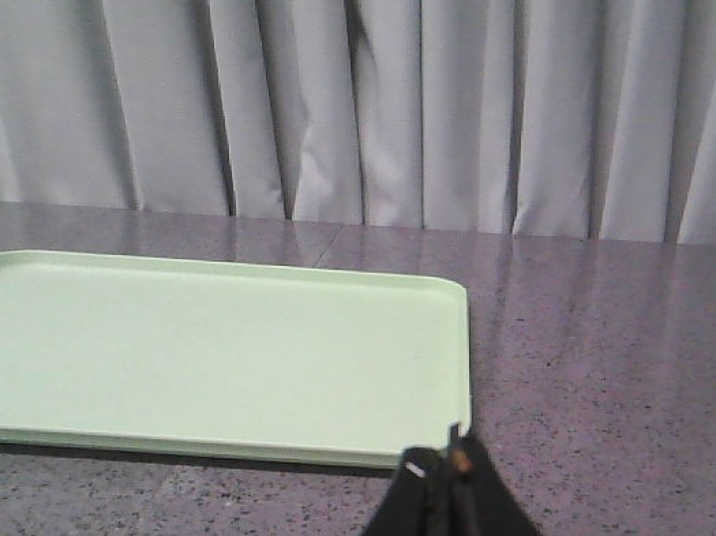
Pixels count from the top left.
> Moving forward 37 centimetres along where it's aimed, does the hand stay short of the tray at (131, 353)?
no
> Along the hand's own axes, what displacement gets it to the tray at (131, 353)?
7.1 inches left; 3.6 inches down; 10.3 inches forward
